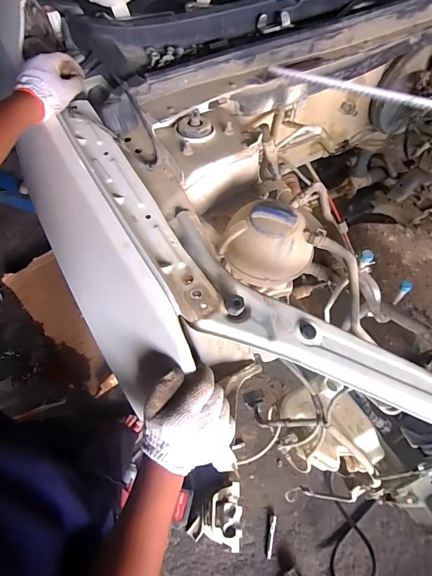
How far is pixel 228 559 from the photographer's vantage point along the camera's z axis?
47.97 inches

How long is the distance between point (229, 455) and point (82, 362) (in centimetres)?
121.0

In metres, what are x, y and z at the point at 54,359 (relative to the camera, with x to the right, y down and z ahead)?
(-0.705, 0.311, 1.550)

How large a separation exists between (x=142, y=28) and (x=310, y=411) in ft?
2.655

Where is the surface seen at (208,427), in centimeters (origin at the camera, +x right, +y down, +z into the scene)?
(-1.0, 16.8, 44.5)

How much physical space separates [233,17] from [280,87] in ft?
0.514

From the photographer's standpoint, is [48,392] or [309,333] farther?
[48,392]

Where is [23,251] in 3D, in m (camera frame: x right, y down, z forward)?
(-0.997, -0.189, 1.808)

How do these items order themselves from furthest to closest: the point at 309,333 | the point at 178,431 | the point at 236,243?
the point at 236,243 → the point at 309,333 → the point at 178,431

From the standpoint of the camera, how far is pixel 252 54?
0.676 meters

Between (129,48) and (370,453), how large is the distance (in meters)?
0.892

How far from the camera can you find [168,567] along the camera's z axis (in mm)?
1208

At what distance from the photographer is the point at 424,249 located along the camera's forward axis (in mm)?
1878

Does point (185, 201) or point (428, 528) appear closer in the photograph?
point (185, 201)

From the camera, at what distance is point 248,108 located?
0.756 meters

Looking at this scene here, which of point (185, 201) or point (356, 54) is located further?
point (356, 54)

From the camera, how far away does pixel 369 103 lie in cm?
109.9

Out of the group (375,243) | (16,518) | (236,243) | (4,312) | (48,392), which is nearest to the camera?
(16,518)

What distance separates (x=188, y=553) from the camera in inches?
48.13

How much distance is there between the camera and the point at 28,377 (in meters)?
1.515

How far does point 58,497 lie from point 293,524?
1.140 metres

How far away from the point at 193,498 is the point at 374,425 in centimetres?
79.2

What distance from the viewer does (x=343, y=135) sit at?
1173 mm
